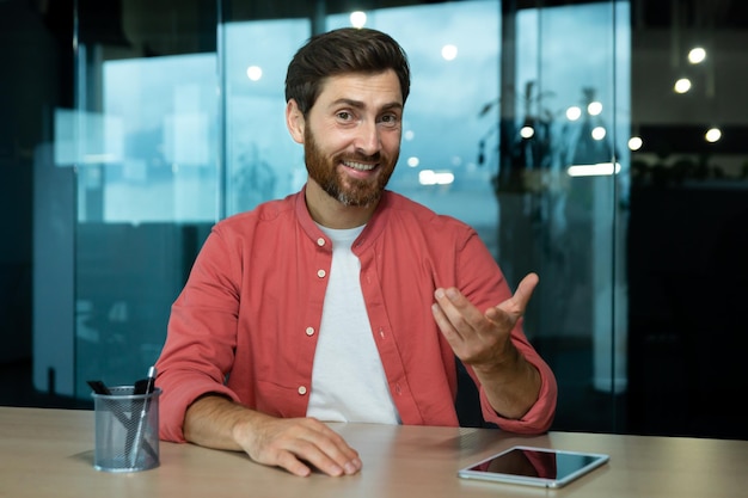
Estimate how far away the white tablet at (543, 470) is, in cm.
145.3
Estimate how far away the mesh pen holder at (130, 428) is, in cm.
146.5
